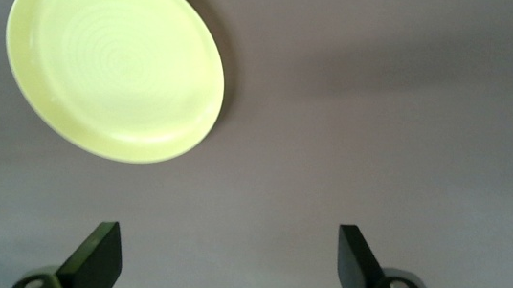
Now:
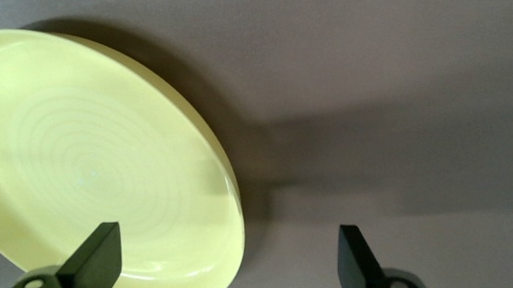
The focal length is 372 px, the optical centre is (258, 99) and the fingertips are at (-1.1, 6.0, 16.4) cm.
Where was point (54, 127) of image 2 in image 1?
[100, 28]
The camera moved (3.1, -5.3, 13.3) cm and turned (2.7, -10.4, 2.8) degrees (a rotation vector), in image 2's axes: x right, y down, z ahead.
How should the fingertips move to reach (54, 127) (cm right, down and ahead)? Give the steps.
Match in image 1: (100, 28)
Lens distortion: small
With the camera's turn undone = (100, 28) rotated by (-2.7, 10.4, -2.8) degrees = (173, 55)
Disparity in x = 173 − 54 = 119 px
Pixels from centre = 173 − 258 = -85 px
Depth = (focal length × move right − pixels from centre × move ahead) ÷ disparity = (372 × 3.1 − (-85) × 13.3) ÷ 119 = (1153.2 − (-1130.5)) ÷ 119 = 2283.7 ÷ 119 = 19.2 cm
Right of the camera = (x − centre x) × depth ÷ focal length = (54 − 258) × 19.2 ÷ 372 = -10.5 cm
Down from the camera = (y − centre y) × depth ÷ focal length = (127 − 99) × 19.2 ÷ 372 = 1.4 cm
Offset = (right, down, depth) − fingertips = (-10.5, 1.4, 19.2) − (-1.1, 6.0, 16.4) = (-9.4, -4.6, 2.8) cm
Is that point where the fingertips would close? no
